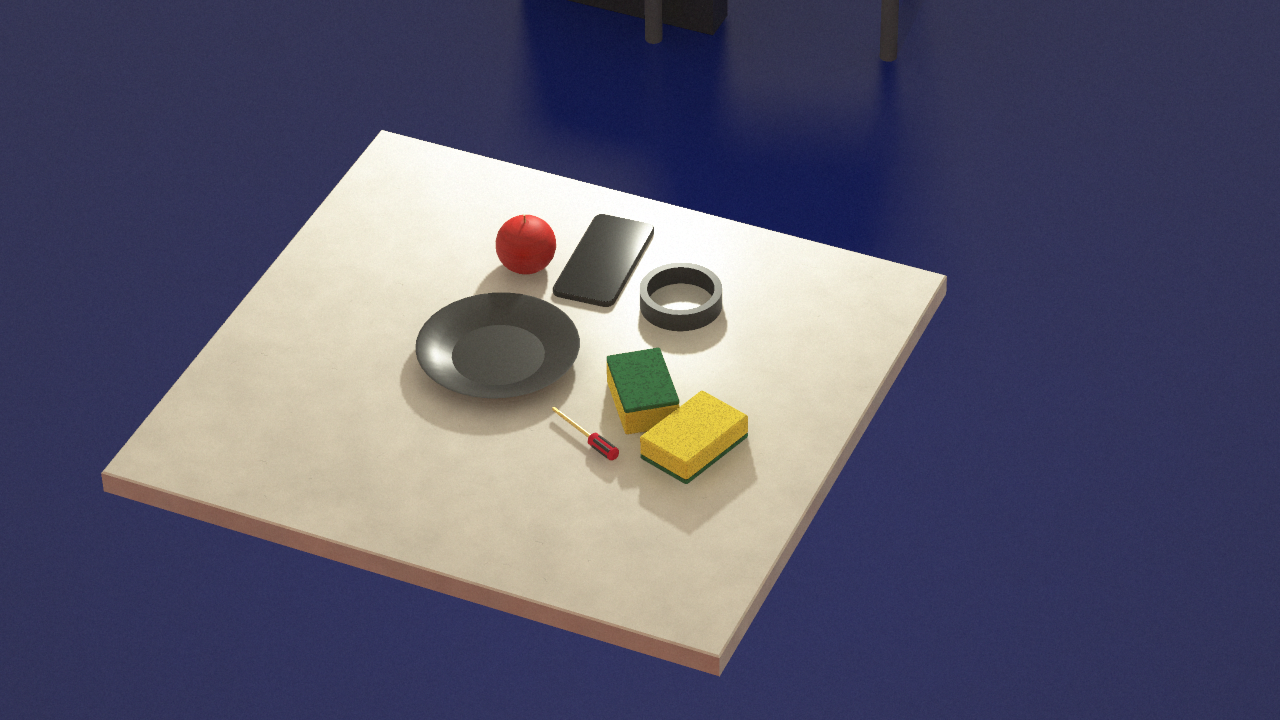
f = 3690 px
From the lens, the phone at (x=603, y=260) is about 14 feet away.
From the lens, the plate at (x=497, y=345) is about 13 feet away.
From the lens, the point at (x=1207, y=455) is about 17 feet away.
